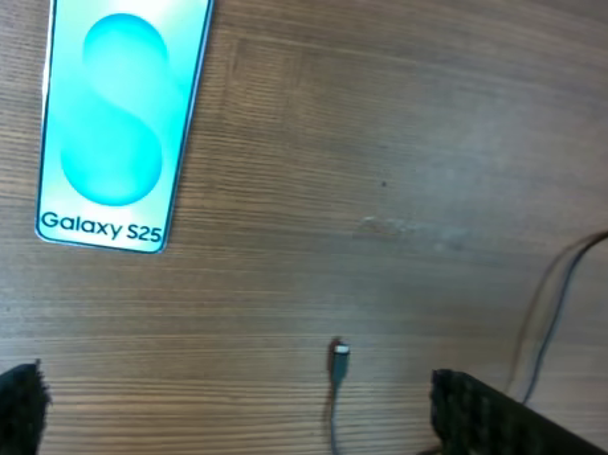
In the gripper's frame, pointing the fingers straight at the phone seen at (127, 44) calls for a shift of 2.2 in to the left and 2.6 in up.
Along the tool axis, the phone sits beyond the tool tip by 6.1 in.
